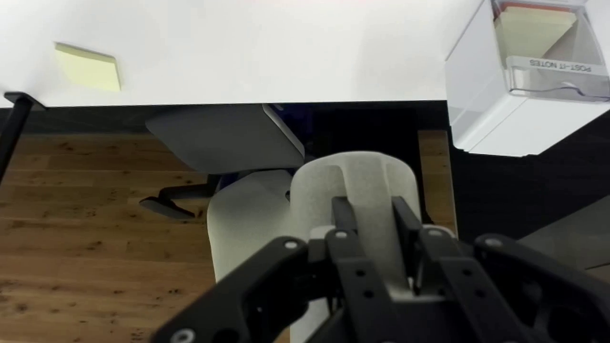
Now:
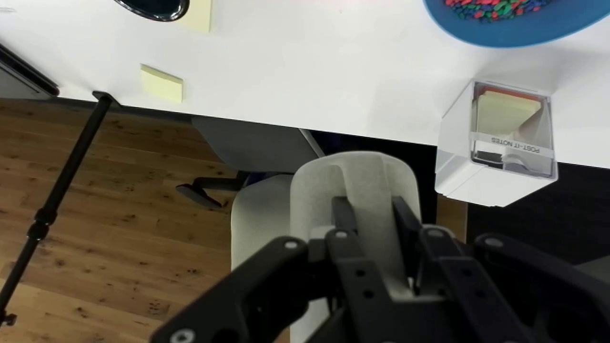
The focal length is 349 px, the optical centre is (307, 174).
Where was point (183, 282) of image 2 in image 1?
[165, 305]
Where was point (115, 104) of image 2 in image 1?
[37, 106]
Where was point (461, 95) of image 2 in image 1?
[472, 20]
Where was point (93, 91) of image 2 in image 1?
[5, 93]
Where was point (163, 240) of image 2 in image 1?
[136, 263]
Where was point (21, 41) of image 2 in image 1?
out of view
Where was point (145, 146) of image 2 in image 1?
[101, 165]
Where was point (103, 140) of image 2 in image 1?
[53, 166]
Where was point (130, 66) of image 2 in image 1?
[44, 51]
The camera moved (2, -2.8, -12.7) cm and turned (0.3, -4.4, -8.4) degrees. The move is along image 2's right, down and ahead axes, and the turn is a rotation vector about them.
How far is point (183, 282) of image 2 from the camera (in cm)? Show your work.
In image 1: (165, 305)
Lens distortion: small
Without the rotation = (165, 305) rotated by (-0.3, 4.4, 8.4) degrees = (178, 284)
Parallax in x = 178 − 183 = -5 px, too small to triangulate
Depth by eye ≈ 221.2 cm
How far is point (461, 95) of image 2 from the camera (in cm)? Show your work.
In image 1: (472, 20)
Lens distortion: small
Without the rotation = (472, 20) rotated by (-0.3, 4.4, 8.4) degrees = (527, 44)
Parallax in x = 527 − 461 = 66 px
Pixels from centre = 527 − 307 = 220 px
Depth = (focal length × move right − pixels from centre × move ahead) ÷ parallax = (349 × 2 − 220 × (-12.7)) ÷ 66 = (698 − (-2794)) ÷ 66 = 3492 ÷ 66 = 52.9 cm
